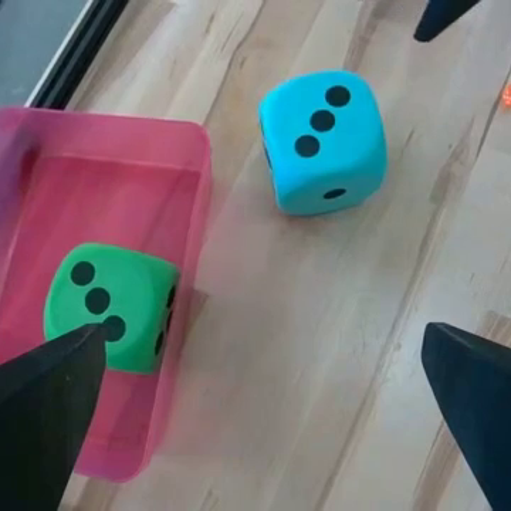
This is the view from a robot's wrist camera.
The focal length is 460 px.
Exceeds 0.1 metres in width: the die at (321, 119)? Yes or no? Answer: no
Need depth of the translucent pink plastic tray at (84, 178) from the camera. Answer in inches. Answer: 16.4 inches from the camera.
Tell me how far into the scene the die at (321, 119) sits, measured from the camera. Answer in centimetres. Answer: The die at (321, 119) sits about 31.5 centimetres away.
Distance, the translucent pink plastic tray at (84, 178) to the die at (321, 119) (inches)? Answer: Best guess: 8.7 inches.
